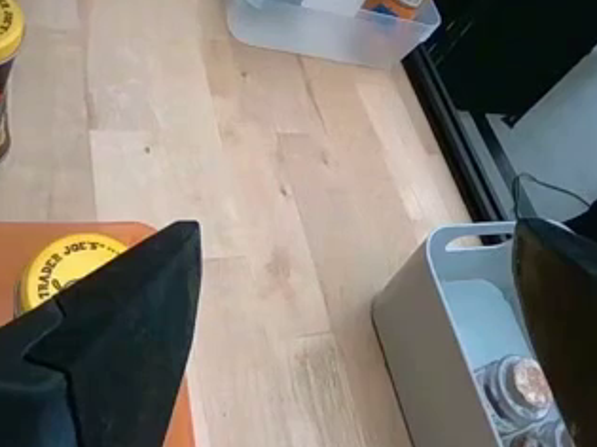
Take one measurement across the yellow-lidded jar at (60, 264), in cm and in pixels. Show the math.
Actual size ≈ 3.7 cm
Opposite edges: (17, 291), (104, 237)
Size in the image = √((104 - 17)² + (291 - 237)²) = 102 px
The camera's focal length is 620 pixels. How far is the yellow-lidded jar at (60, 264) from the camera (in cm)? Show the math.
Depth = focal length · actual size / size in the image = 620 · 3.7 / 102 = 22.5 cm
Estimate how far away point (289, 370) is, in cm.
36.7
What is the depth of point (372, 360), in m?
0.394
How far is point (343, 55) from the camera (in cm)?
55.7
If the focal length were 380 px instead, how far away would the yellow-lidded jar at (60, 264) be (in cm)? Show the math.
Depth = focal length · actual size / size in the image = 380 · 3.7 / 102 = 13.8 cm
